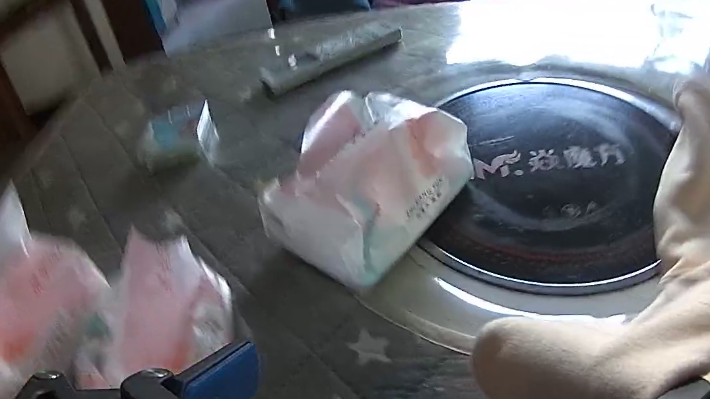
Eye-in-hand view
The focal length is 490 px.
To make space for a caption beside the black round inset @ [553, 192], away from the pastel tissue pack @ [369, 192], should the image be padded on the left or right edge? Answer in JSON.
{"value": "right"}
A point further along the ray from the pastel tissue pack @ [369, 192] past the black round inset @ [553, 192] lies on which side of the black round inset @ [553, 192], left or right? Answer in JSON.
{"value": "right"}
